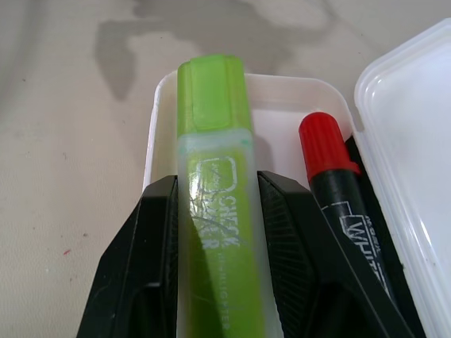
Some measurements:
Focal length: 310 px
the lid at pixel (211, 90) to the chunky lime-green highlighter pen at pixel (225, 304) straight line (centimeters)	6.8
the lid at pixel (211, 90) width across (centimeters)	2.4
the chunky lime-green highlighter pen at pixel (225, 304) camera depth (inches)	2.9
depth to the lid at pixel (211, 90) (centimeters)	10.9
